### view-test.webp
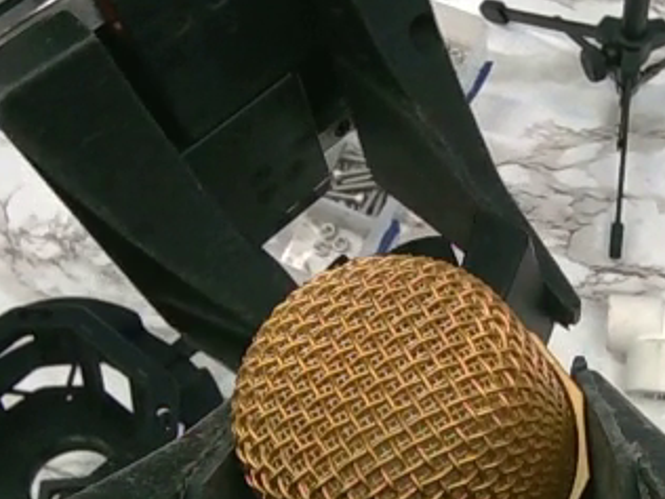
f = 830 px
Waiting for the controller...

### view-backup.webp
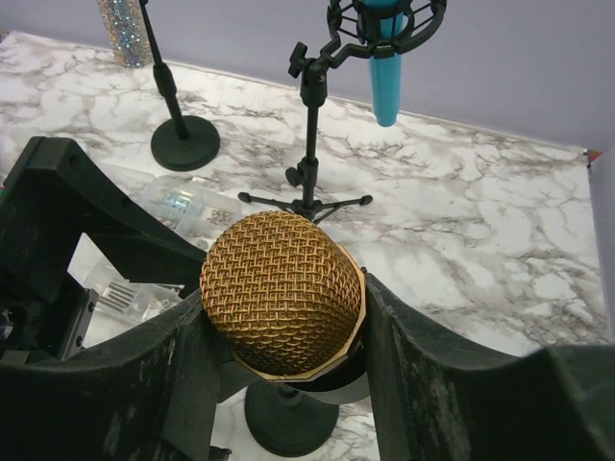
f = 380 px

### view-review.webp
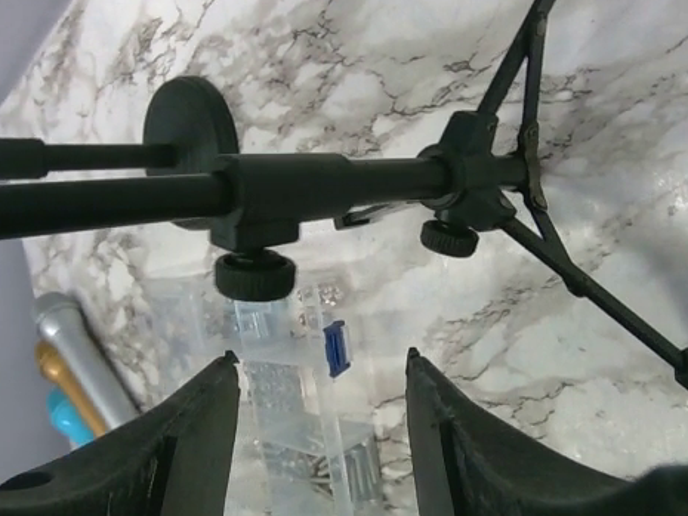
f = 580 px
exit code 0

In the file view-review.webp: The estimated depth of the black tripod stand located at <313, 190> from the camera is 150mm.
